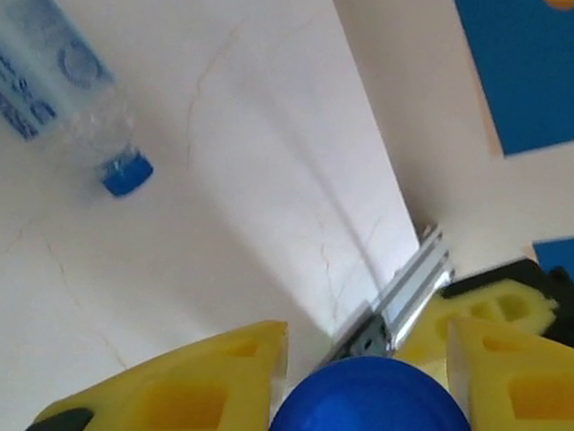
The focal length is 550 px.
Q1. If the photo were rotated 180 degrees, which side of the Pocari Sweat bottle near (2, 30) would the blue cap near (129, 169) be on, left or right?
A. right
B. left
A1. B. left

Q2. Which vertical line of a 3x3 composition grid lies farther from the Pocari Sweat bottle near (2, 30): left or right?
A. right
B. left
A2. A. right

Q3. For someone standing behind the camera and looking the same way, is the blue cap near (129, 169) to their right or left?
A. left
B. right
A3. A. left

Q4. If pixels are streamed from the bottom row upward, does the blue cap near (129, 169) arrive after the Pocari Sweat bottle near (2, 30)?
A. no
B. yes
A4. A. no

